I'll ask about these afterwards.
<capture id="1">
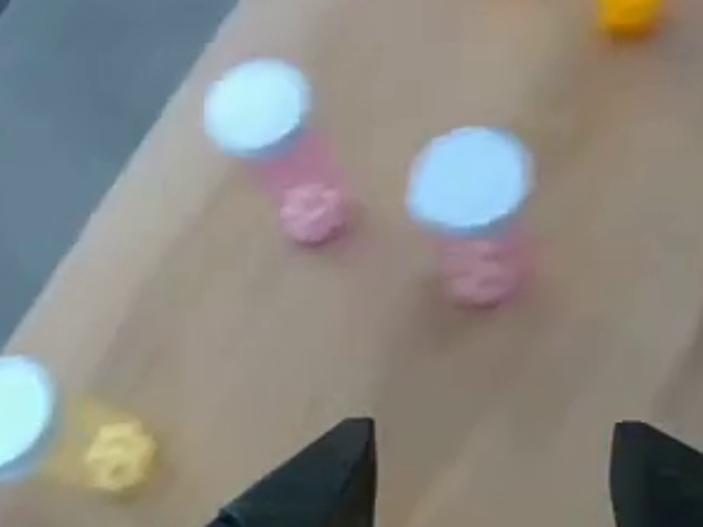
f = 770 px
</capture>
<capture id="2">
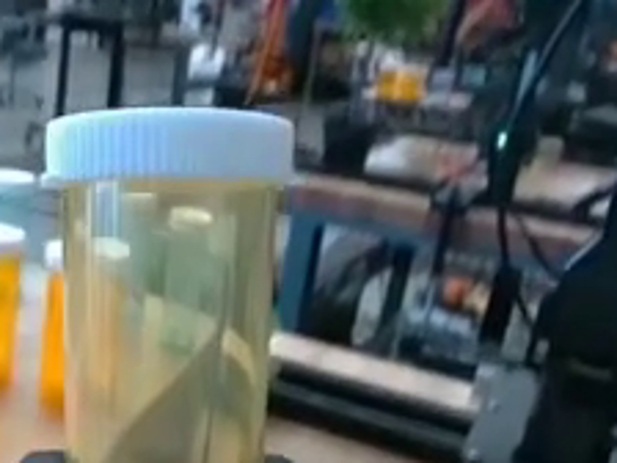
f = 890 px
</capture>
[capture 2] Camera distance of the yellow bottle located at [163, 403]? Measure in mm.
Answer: 91 millimeters
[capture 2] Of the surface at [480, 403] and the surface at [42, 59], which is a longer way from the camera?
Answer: the surface at [42, 59]
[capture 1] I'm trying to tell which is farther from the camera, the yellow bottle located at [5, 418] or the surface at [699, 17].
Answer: the surface at [699, 17]
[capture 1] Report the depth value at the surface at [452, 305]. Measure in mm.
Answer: 231 millimeters
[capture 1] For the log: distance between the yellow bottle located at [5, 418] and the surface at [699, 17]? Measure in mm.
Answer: 237 millimeters
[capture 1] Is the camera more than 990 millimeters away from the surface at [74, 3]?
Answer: yes
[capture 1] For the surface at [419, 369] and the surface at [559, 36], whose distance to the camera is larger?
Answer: the surface at [559, 36]
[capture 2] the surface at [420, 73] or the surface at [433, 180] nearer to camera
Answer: the surface at [433, 180]
